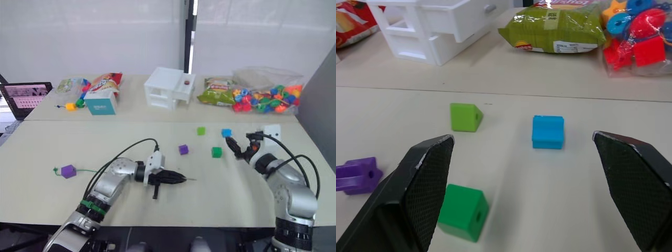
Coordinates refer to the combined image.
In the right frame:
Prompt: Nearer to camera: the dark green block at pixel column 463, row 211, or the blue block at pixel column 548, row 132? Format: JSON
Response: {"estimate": "dark green block"}

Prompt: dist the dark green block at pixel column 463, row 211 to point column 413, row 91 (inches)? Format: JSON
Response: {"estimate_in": 9.9}

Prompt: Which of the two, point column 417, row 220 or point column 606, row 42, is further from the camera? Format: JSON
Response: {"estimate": "point column 606, row 42"}

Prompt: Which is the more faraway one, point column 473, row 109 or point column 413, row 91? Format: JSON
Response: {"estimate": "point column 413, row 91"}

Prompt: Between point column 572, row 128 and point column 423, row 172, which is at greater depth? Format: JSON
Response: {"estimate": "point column 572, row 128"}

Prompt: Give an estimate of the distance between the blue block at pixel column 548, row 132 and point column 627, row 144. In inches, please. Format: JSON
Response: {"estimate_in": 4.6}

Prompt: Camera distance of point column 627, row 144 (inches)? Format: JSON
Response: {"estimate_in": 2.9}

